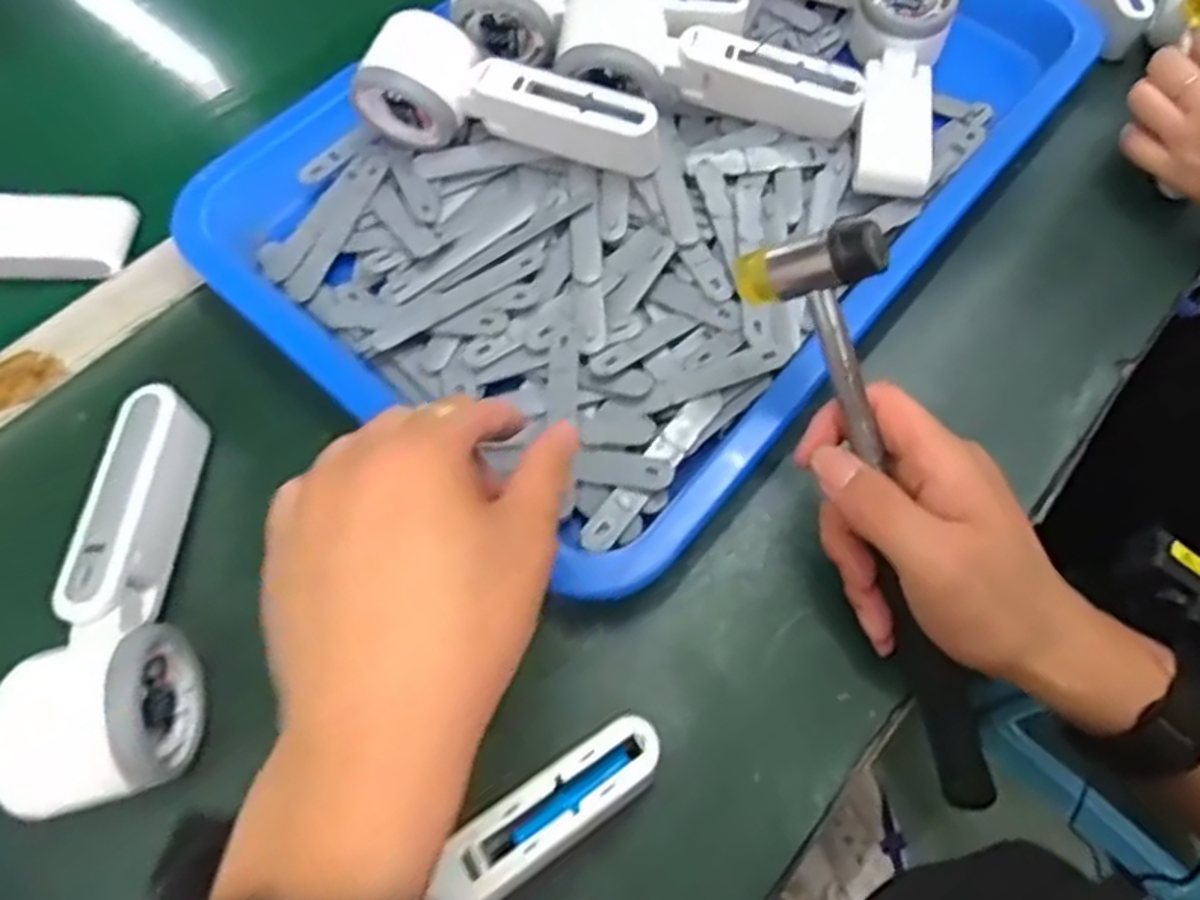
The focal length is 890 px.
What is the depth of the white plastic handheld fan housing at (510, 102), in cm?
47.8
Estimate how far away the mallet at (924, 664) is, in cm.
36.8
